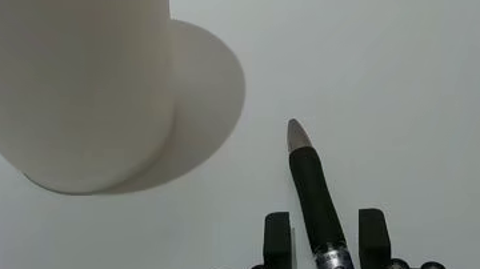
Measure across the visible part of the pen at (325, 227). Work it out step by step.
Actual size: about 1.2 cm
Edge pixels: (306, 233), (338, 224)
Size in the image = sqrt((338 - 306)^2 + (233 - 224)^2) = 33 px
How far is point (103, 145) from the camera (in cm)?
18.2
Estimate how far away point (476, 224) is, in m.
0.201
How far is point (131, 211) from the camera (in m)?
0.197
